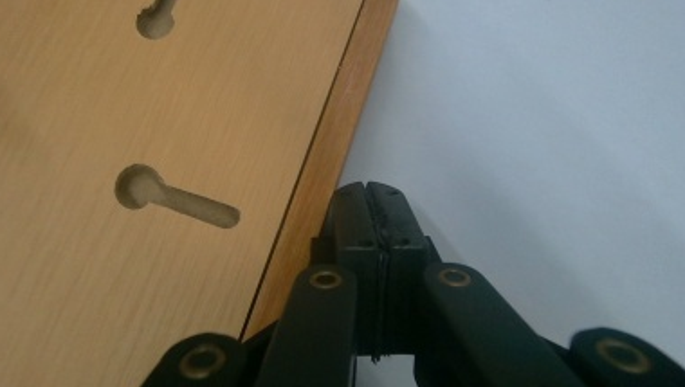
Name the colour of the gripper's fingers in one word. Black
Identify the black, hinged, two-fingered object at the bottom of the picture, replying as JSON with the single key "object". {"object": "gripper"}
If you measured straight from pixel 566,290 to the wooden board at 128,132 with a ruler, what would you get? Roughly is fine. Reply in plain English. Somewhere around 13 centimetres.
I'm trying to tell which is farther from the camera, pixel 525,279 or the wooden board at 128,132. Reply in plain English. Pixel 525,279, by depth.
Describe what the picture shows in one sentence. A closed black gripper is next to the edge of a light wooden board with keyhole-shaped slots, with a plain pale surface to the right.
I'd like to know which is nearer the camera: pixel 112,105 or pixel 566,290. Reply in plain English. Pixel 112,105 is closer.
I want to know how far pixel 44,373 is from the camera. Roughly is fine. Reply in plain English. The depth is 8 centimetres.
